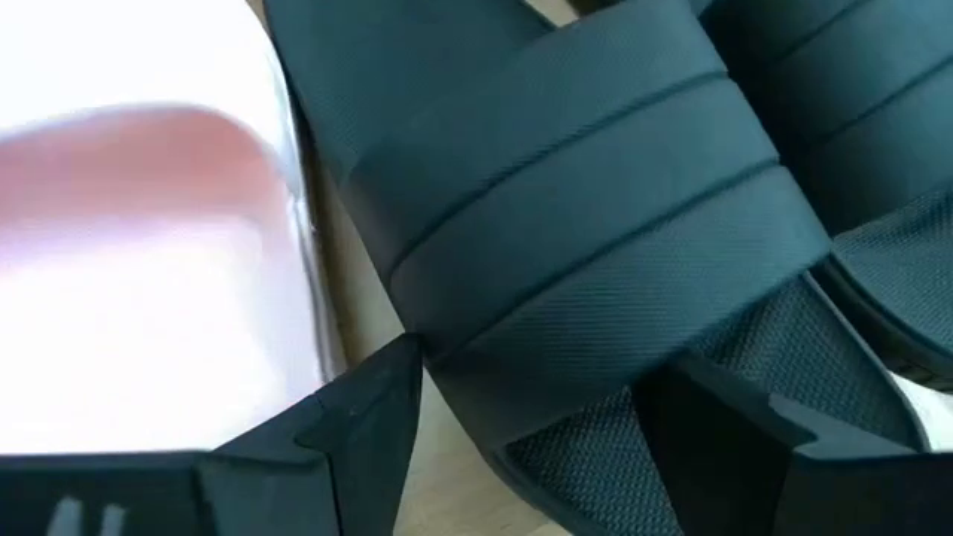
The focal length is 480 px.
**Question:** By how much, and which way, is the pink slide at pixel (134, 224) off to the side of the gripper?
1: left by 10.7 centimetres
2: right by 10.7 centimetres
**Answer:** 1

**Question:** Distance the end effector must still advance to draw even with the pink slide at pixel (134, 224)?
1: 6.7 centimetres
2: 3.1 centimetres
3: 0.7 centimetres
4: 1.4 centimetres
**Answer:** 2

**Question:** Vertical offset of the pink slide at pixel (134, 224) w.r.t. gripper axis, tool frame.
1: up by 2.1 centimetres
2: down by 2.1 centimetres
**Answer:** 1

